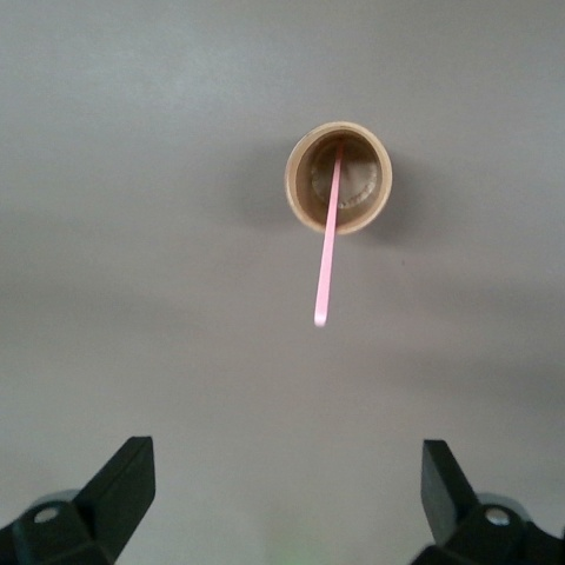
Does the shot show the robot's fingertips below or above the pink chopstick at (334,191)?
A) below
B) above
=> A) below
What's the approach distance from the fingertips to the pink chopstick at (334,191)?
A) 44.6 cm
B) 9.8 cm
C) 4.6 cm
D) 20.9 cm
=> D) 20.9 cm
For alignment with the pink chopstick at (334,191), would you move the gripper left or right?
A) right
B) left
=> A) right
